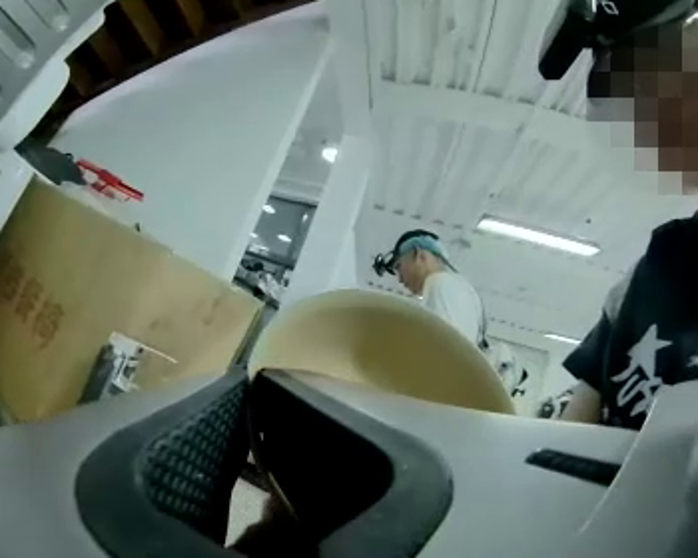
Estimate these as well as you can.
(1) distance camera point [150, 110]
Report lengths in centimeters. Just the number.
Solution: 127.5
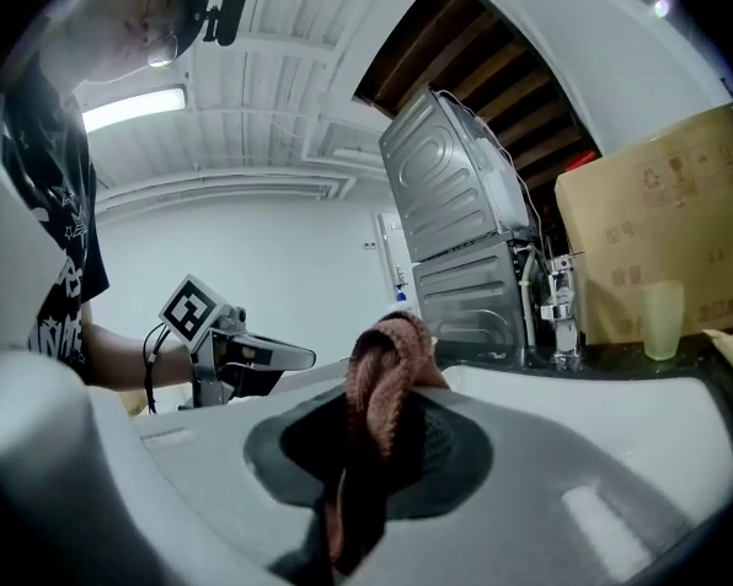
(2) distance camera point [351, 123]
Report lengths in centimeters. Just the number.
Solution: 140.6
